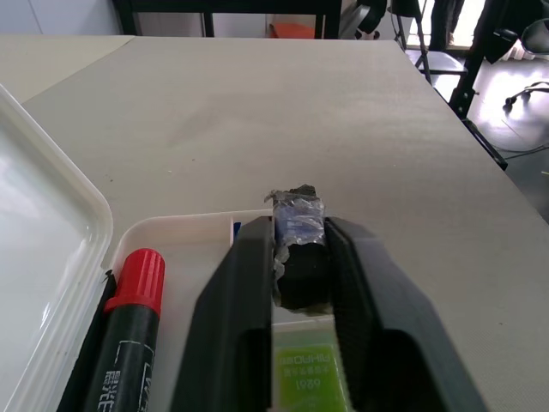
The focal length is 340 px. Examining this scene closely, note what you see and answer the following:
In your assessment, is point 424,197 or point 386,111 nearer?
point 424,197

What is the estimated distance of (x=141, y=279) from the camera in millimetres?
131

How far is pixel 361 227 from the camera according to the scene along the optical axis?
0.286ft

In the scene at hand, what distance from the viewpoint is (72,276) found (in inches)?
5.11

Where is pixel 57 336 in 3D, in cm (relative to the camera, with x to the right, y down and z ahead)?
(-7.4, 4.3, 11.4)

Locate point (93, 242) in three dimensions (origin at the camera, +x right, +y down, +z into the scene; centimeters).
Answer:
(-7.6, 1.4, 14.2)

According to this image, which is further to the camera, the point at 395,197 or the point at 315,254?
the point at 395,197

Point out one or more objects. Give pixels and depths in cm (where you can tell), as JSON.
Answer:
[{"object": "red marker", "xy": [129, 296], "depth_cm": 12.5}, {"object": "green highlighter", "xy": [303, 373]}]

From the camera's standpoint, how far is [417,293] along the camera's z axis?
6.5 cm

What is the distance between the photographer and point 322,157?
22.5 cm

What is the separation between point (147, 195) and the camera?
0.18 metres

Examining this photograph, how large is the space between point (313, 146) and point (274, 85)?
0.445 ft

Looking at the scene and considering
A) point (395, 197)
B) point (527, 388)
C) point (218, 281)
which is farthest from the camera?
point (395, 197)

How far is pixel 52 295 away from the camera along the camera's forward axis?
12.0 cm

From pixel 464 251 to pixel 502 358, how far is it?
0.05 meters

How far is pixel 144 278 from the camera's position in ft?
0.43

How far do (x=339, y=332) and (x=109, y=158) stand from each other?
203 millimetres

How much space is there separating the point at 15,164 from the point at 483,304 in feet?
0.59
